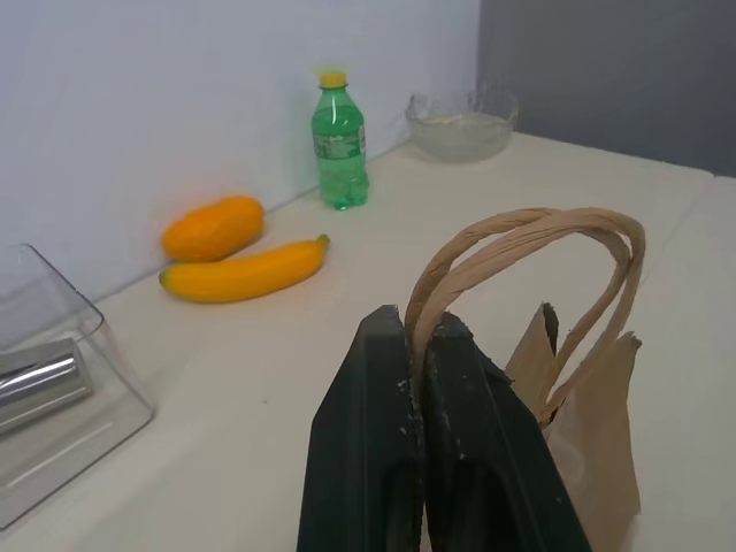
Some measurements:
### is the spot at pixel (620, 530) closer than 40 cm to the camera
yes

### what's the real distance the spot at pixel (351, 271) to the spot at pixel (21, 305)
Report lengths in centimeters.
around 30.1 cm

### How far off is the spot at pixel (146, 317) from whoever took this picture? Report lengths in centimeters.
around 43.1 cm

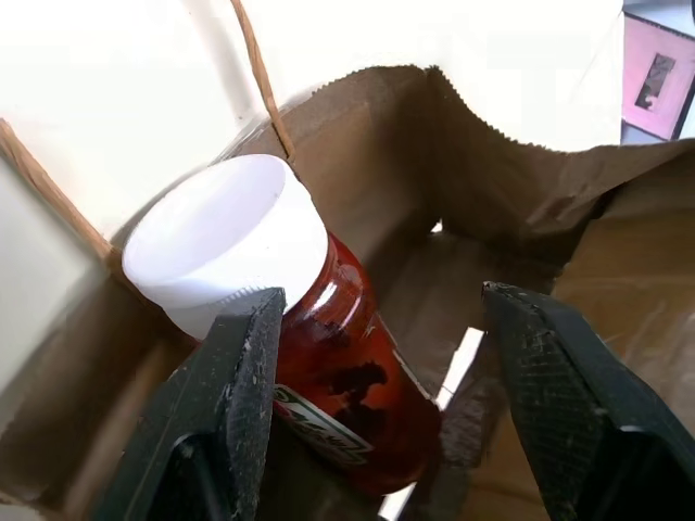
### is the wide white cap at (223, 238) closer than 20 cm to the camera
yes

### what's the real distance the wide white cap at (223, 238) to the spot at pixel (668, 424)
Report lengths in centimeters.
around 8.7 cm

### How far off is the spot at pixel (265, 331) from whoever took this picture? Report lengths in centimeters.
around 8.6 cm

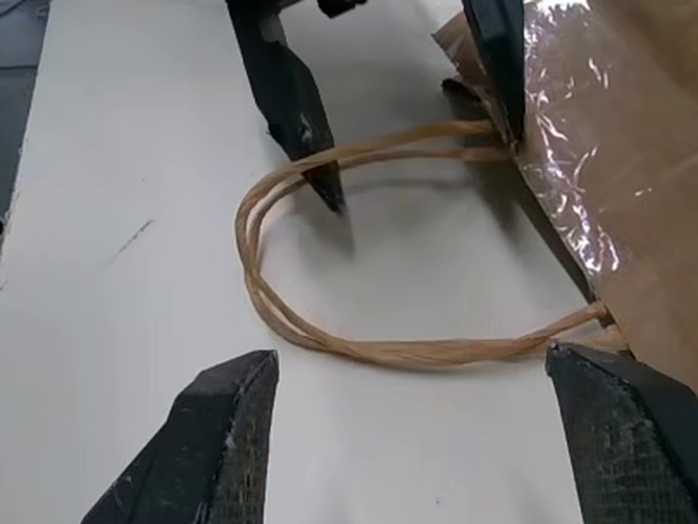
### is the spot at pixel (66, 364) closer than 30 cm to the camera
yes

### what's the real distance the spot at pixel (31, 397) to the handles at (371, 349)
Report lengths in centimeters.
around 9.2 cm

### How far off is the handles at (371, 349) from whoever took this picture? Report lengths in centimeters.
around 18.2 cm

